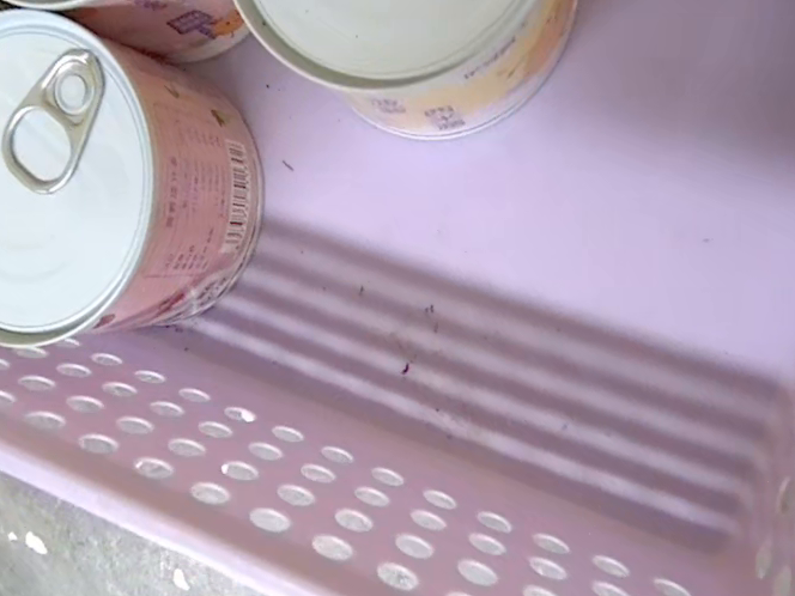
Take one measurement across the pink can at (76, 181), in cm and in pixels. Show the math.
Physical size ≈ 7.5 cm
Endpoints: (1, 344), (136, 53)
Size in pixels = √((136 - 1)² + (344 - 53)²) = 321 px
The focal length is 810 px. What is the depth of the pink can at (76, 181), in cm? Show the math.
Depth = focal length × physical size / size in pixels = 810 × 7.5 / 321 = 18.9 cm
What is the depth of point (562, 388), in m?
0.222
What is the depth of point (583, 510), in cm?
22.0
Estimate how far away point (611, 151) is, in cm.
21.5
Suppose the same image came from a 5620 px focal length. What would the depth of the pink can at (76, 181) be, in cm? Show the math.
Depth = focal length × physical size / size in pixels = 5620 × 7.5 / 321 = 131.3 cm
